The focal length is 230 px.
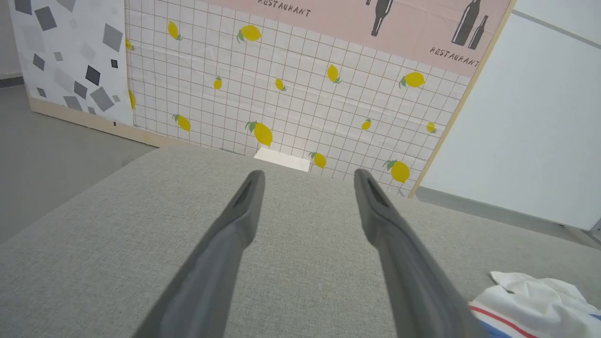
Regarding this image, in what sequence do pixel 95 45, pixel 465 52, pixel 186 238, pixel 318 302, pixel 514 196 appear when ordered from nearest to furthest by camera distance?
pixel 318 302 → pixel 186 238 → pixel 465 52 → pixel 95 45 → pixel 514 196

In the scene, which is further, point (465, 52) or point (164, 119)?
point (164, 119)

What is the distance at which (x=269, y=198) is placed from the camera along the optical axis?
1.118ft

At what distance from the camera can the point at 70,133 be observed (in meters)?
0.95

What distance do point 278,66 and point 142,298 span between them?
0.75 meters

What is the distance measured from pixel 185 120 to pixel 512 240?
40.95 inches

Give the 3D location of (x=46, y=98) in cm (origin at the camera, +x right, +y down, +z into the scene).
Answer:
(-110.4, -27.5, 96.1)

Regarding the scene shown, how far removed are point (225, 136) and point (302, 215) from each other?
0.71 meters

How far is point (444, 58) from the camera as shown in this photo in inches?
28.56

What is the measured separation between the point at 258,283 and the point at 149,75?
940 millimetres

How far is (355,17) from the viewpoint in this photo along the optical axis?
0.71m

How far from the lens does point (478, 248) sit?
0.35 metres

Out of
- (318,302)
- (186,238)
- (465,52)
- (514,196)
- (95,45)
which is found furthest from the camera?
(514,196)

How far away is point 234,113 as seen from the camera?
89.3 centimetres

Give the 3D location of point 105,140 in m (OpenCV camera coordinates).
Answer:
(-0.833, -0.088, 0.976)

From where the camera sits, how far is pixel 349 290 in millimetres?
237

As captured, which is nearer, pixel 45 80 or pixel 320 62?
pixel 320 62

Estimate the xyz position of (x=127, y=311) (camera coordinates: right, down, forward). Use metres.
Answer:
(-0.140, 0.124, 0.183)

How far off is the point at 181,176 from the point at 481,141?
117.8 cm

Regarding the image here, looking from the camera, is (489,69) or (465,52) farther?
(489,69)

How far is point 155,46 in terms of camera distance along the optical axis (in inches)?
32.04

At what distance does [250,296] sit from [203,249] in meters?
0.18

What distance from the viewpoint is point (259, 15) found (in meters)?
0.73
